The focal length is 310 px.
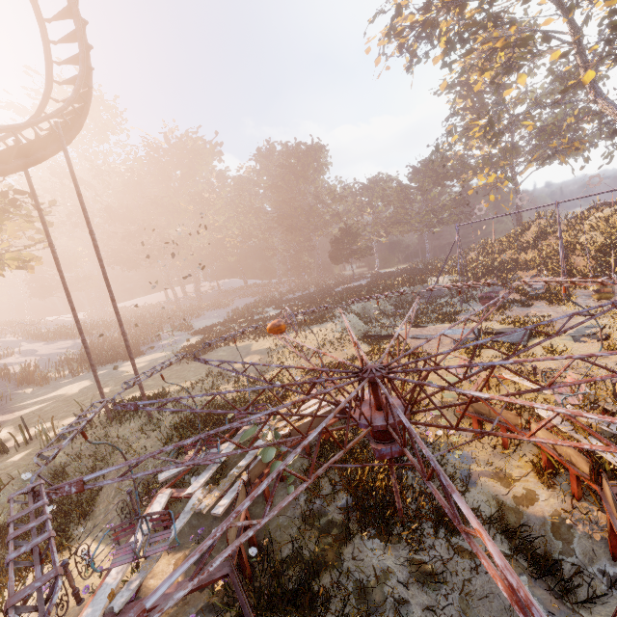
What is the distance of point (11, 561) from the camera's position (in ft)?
7.13

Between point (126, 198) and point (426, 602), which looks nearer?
point (426, 602)

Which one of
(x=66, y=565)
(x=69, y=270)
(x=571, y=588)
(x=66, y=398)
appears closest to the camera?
(x=571, y=588)

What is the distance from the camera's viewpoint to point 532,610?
5.07ft

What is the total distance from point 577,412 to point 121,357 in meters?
31.6

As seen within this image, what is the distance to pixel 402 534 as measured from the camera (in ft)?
19.8

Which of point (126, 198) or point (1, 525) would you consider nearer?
point (1, 525)

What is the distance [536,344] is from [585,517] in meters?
3.33

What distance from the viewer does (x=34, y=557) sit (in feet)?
7.54

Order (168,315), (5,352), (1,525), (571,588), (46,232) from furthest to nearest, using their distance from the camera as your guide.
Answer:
(168,315)
(5,352)
(46,232)
(1,525)
(571,588)

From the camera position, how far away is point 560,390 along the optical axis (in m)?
7.44

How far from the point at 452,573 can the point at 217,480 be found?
6.65 metres

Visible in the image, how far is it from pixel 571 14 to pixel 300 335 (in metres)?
30.8

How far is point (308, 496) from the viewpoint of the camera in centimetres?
749

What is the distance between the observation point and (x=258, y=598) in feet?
18.9

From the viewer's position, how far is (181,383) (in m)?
17.5

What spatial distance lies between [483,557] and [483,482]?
5957 mm

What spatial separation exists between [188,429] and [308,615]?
793cm

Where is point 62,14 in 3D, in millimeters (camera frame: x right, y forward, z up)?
(-10180, 12750, 12132)

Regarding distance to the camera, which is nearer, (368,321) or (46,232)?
(46,232)

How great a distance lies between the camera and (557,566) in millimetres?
5457

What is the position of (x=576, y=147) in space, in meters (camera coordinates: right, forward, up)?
(26.63, 30.59, 15.92)

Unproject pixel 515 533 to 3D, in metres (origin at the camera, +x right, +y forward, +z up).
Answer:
(3.91, 5.83, -4.25)
